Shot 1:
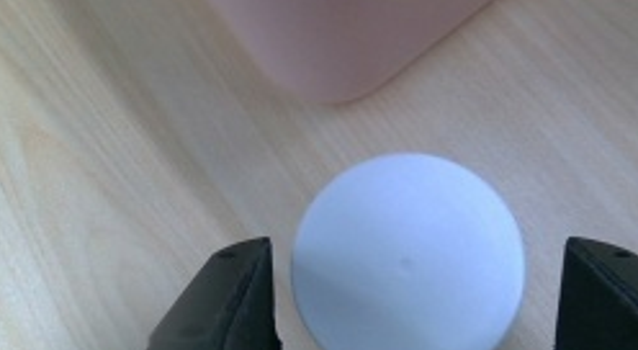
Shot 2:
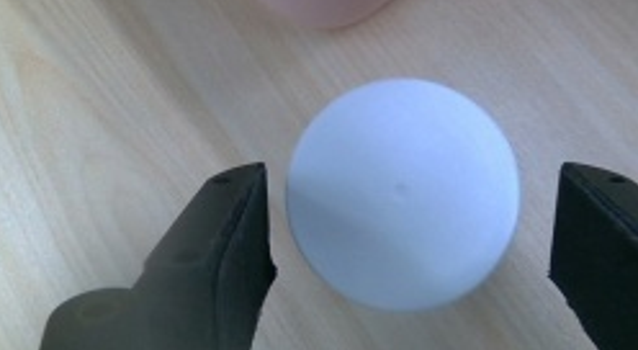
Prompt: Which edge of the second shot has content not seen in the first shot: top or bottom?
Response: Bottom.

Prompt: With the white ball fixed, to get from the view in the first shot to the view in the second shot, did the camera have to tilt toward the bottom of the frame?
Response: Yes.

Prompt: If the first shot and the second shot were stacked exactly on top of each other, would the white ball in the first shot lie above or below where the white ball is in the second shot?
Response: Below.

